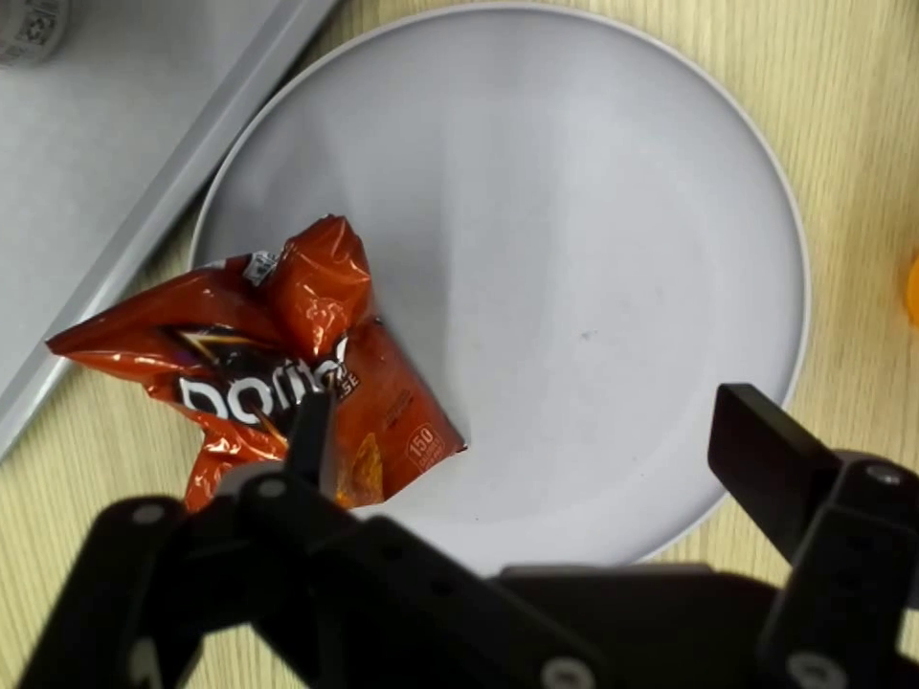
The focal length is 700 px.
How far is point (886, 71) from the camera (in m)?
0.279
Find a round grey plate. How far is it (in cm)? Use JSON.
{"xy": [588, 239], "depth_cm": 29.9}
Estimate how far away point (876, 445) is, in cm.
32.6
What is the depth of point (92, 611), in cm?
8.5
